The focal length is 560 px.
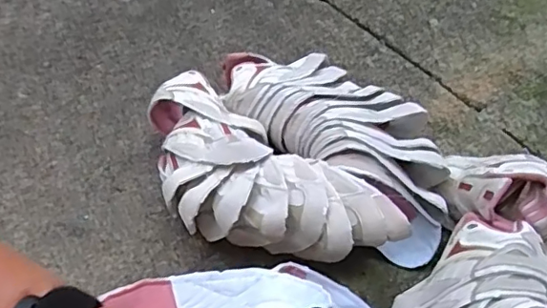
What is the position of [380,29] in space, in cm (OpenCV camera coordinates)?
(25.3, -29.6, 131.1)

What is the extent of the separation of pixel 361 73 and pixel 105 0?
2.138ft

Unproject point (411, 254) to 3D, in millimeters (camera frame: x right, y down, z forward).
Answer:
(228, 165, 908)

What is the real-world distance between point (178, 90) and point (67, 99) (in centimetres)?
32.9

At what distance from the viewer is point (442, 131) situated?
109.8 centimetres

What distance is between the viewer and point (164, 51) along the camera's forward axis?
1.270 meters

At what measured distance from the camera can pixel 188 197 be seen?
2.653 feet

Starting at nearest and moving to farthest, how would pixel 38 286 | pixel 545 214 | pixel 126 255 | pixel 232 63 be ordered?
1. pixel 38 286
2. pixel 545 214
3. pixel 126 255
4. pixel 232 63

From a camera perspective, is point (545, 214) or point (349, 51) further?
point (349, 51)

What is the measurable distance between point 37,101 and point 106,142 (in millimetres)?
195

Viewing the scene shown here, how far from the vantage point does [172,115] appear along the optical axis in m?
1.064

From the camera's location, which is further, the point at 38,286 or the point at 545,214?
the point at 545,214

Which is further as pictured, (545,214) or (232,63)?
(232,63)

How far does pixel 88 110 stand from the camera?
115.4 cm

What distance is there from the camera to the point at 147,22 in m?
1.328

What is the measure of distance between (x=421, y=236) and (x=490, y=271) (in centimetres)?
19.1

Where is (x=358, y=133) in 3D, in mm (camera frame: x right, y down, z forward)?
(137, -32, 893)

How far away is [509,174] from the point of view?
31.32 inches

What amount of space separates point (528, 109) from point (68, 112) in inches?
37.32

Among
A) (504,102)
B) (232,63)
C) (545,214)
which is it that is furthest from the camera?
(504,102)

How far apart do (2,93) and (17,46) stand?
15.3 cm

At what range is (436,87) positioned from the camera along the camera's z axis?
1.188 m

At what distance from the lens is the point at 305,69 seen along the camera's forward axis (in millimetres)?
1061
